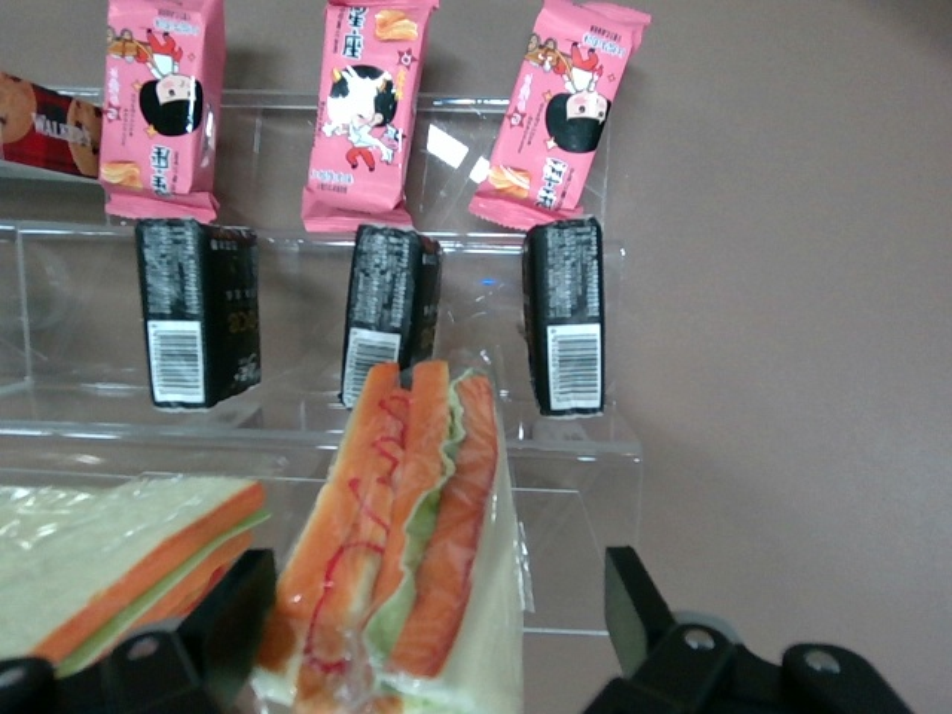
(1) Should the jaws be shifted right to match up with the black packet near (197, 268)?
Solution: No
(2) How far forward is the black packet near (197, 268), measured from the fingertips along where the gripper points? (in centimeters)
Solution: 7
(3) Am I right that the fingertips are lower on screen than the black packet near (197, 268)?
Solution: Yes
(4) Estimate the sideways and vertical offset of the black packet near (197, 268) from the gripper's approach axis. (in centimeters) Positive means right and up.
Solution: [-10, 8]
